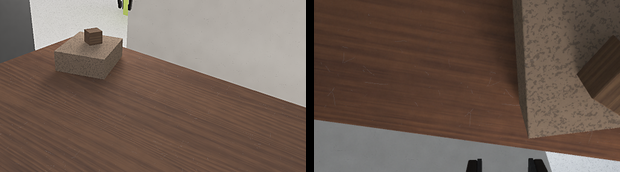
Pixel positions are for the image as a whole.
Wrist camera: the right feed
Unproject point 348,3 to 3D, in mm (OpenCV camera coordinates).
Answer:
(-116, -80, 311)

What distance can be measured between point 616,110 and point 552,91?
59 mm

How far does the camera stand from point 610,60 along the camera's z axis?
245mm

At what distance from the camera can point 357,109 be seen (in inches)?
14.79

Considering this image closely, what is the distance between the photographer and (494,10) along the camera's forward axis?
0.32 metres

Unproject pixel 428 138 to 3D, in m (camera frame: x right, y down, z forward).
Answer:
(-0.110, 0.149, 0.888)

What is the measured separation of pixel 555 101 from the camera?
0.29 m

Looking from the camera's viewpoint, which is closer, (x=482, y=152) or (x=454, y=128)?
(x=454, y=128)

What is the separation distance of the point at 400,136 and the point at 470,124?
1.733 feet

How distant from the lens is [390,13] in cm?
31.6

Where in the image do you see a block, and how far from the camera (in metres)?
[619, 77], 0.232 metres

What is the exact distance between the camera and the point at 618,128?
39.4cm

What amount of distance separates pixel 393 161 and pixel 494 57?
54.5 centimetres

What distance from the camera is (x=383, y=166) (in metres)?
0.77

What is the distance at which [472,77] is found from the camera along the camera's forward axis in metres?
0.35

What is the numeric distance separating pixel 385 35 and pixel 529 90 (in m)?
0.16

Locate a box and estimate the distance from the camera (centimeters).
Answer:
(573, 38), 26.1 centimeters
